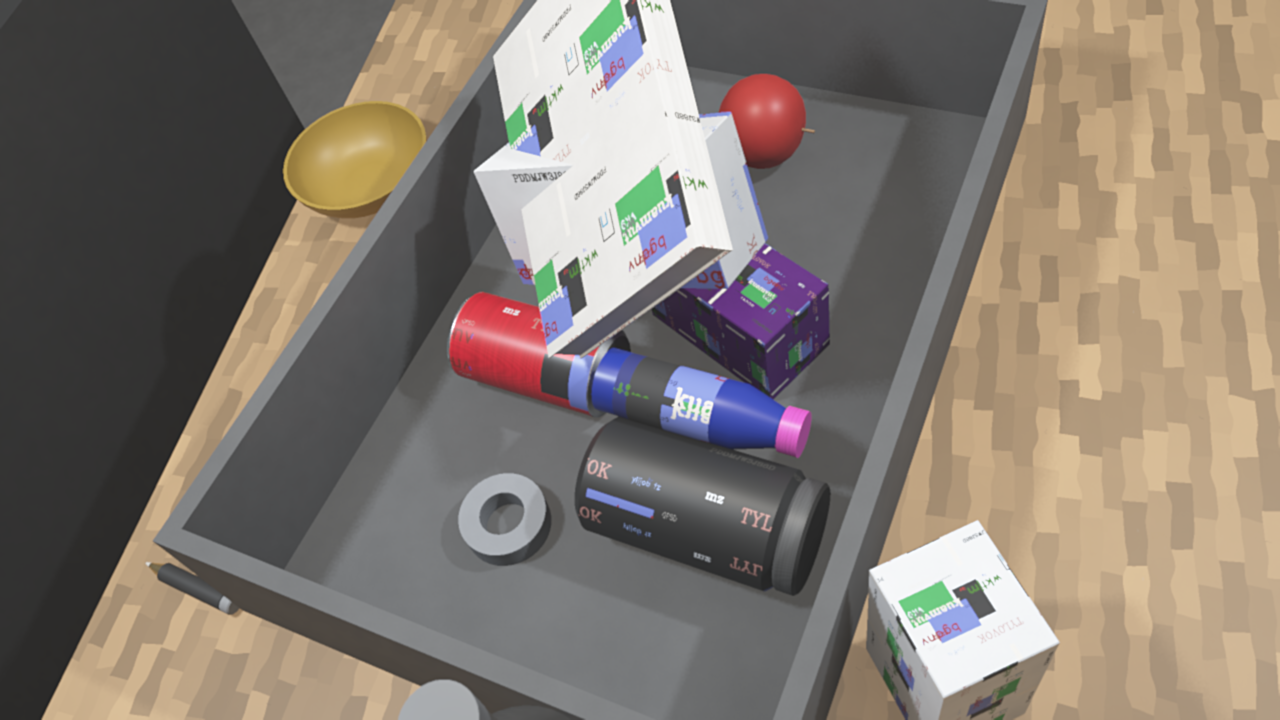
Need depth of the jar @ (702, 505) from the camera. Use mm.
It's 655 mm away.
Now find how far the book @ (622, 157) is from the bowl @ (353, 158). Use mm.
It's about 422 mm.
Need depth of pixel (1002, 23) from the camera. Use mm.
I'd estimate 812 mm.
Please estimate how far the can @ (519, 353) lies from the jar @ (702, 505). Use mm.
Roughly 187 mm in a straight line.
